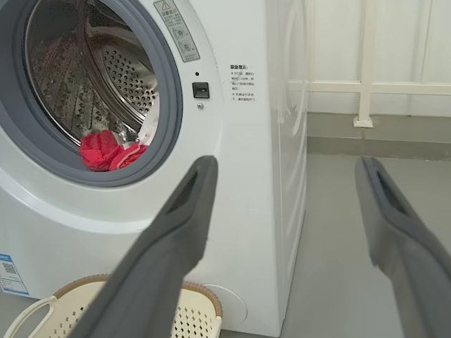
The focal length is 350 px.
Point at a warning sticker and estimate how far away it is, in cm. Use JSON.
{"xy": [166, 8], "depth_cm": 43.7}
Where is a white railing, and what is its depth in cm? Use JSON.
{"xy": [365, 87], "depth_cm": 138.2}
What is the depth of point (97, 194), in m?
0.583
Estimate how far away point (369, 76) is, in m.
1.355
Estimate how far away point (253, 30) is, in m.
0.411
